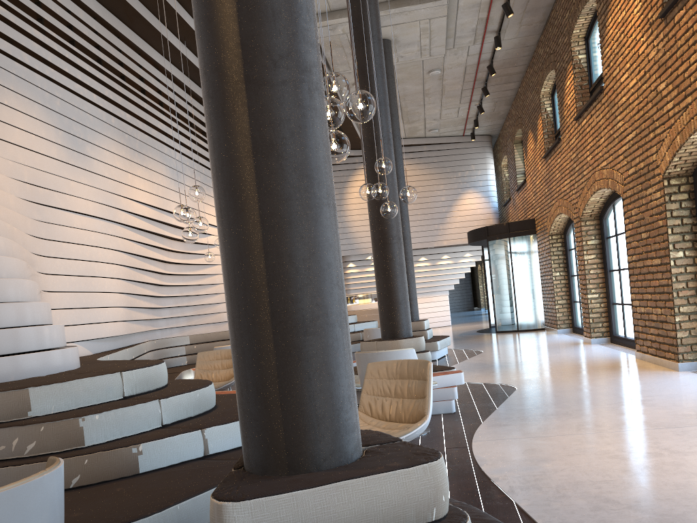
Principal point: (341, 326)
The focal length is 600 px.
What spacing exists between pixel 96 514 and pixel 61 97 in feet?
18.5

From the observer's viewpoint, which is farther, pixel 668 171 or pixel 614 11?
pixel 614 11

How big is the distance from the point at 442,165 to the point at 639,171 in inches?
485

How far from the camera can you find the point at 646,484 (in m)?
3.34

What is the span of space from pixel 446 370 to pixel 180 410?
3523 millimetres

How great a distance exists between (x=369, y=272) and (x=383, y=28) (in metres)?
9.86

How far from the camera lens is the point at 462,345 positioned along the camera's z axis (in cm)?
1307

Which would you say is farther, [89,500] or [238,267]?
[89,500]

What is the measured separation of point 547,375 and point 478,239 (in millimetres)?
8765

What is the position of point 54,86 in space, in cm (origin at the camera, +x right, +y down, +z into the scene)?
(-315, -263, 657)

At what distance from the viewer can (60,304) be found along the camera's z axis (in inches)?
247

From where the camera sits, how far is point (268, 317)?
1.71m

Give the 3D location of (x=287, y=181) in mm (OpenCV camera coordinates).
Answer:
(-153, -411, 1700)

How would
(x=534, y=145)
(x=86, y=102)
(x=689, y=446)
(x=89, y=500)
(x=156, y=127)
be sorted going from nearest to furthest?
(x=89, y=500) → (x=689, y=446) → (x=86, y=102) → (x=156, y=127) → (x=534, y=145)

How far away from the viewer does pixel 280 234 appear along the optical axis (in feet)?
5.57

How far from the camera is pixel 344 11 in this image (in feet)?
33.4

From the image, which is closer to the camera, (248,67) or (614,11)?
(248,67)

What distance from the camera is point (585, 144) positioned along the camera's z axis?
32.1ft

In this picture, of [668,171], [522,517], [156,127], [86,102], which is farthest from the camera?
[156,127]

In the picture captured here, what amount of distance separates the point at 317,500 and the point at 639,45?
7570mm

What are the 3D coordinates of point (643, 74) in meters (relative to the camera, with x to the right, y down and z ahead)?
(3.55, -2.96, 7.06)

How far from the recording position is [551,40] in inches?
445

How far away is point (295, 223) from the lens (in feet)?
5.60
